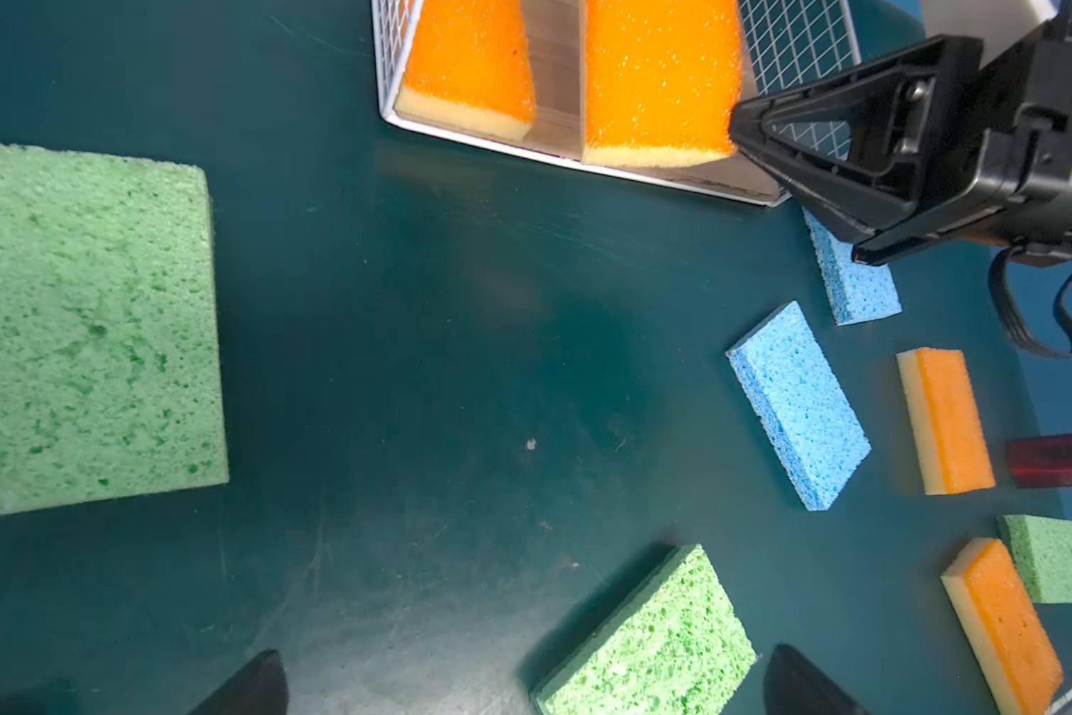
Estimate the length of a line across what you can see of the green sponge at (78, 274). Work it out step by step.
Real size ≈ 11.4 cm
Edge pixels: (72, 152), (90, 499)
Apparent size = √((90 - 72)² + (499 - 152)²) = 347 px
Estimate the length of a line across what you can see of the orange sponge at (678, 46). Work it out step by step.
Real size ≈ 7.2 cm
Edge pixels: (583, 46), (741, 46)
Apparent size = 741 - 583 = 158 px
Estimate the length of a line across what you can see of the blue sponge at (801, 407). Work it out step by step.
Real size ≈ 11.9 cm
Edge pixels: (759, 325), (843, 487)
Apparent size = √((843 - 759)² + (487 - 325)²) = 182 px
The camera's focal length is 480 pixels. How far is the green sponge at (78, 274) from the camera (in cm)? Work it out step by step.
Depth = focal length · real size / apparent size = 480 · 11.4 / 347 = 15.8 cm
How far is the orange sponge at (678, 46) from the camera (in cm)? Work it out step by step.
Depth = focal length · real size / apparent size = 480 · 7.2 / 158 = 21.9 cm
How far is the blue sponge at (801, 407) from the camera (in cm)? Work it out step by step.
Depth = focal length · real size / apparent size = 480 · 11.9 / 182 = 31.4 cm
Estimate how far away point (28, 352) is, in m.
0.152
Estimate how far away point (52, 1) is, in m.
0.192
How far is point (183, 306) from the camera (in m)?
0.173
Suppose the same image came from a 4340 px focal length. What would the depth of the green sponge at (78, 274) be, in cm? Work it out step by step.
Depth = focal length · real size / apparent size = 4340 · 11.4 / 347 = 142.6 cm
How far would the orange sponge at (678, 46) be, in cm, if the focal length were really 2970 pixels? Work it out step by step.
Depth = focal length · real size / apparent size = 2970 · 7.2 / 158 = 135.3 cm
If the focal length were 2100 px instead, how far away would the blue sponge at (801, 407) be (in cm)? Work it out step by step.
Depth = focal length · real size / apparent size = 2100 · 11.9 / 182 = 137.3 cm
